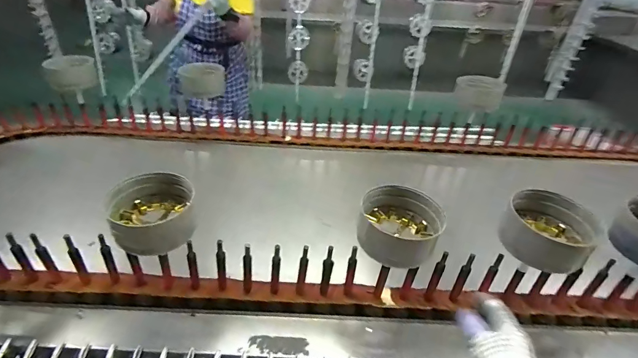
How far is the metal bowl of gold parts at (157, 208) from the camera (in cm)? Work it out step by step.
Endpoints: (105, 215), (196, 215)
Actual size ≈ 15.3 cm
Apparent size = 196 - 105 = 91 px
Focal length ≈ 360 px
Depth = focal length × actual size / apparent size = 360 × 15.3 / 91 = 60.5 cm
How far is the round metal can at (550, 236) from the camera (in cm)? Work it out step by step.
Endpoints: (507, 204), (596, 248)
Actual size ≈ 17.2 cm
Apparent size = √((596 - 507)² + (248 - 204)²) = 99 px
Depth = focal length × actual size / apparent size = 360 × 17.2 / 99 = 62.5 cm
